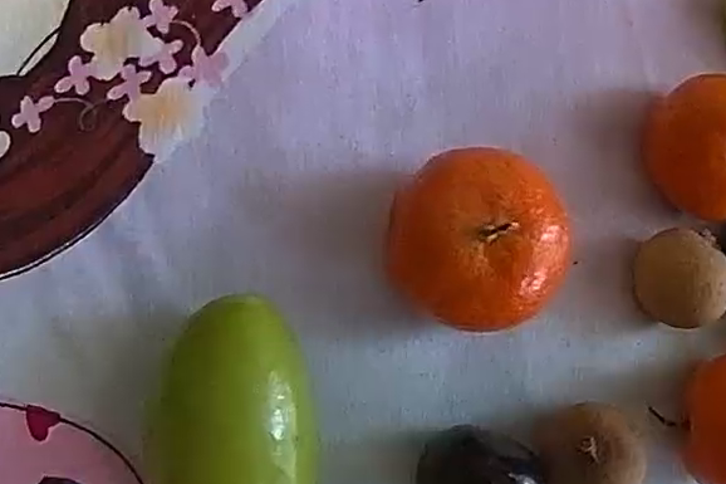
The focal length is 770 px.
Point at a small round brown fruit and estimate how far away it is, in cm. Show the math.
Position in the image: (590, 448)
Edge pixels: (545, 474), (640, 441)
Size in the image = √((640 - 545)² + (474 - 441)²) = 101 px
Real size ≈ 2.3 cm
Distance from the camera = focal length · real size / size in the image = 770 · 2.3 / 101 = 17.5 cm
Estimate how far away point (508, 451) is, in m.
0.167
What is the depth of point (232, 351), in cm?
14.7
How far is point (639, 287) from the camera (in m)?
0.189
